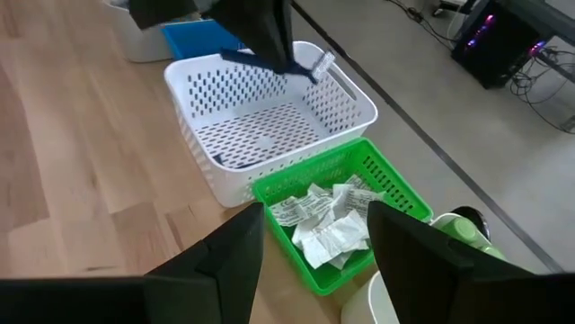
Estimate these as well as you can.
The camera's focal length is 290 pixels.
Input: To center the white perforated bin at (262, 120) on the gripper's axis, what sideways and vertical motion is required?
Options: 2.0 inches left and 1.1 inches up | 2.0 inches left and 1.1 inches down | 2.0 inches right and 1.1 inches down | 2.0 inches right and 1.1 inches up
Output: 2.0 inches left and 1.1 inches down
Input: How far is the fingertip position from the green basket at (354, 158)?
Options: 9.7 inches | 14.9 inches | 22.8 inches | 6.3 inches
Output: 9.7 inches
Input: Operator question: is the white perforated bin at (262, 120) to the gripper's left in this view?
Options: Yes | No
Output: Yes
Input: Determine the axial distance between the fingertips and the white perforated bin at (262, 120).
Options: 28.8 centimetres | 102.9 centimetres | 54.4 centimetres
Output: 28.8 centimetres
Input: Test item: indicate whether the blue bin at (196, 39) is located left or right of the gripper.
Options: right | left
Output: left
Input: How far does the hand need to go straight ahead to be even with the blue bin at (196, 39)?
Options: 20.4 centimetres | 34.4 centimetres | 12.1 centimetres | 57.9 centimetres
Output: 34.4 centimetres
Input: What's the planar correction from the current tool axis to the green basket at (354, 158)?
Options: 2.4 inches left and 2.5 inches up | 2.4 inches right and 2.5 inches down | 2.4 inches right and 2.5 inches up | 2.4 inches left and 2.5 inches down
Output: 2.4 inches right and 2.5 inches down
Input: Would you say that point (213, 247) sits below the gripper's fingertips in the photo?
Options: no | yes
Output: yes
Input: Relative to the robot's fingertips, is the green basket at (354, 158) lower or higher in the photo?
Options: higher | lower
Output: higher
